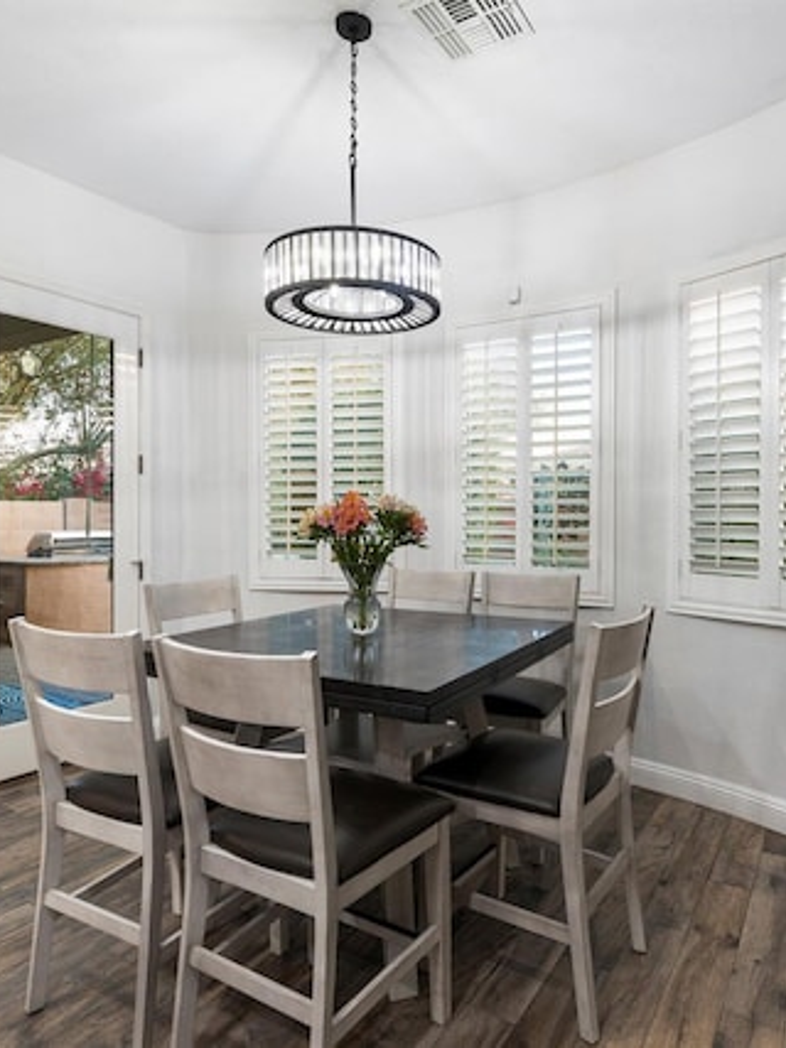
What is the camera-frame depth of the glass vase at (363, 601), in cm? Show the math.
Opposite edges: (365, 566), (364, 636)
Actual span parallel to the image plane ~ 25.2 cm
Span in the image = sqrt((365 - 364)**2 + (636 - 566)**2) = 70 px
Focal length ~ 720 px
Distance = focal length * actual span / span in the image = 720 * 25.2 / 70 = 259.2 cm
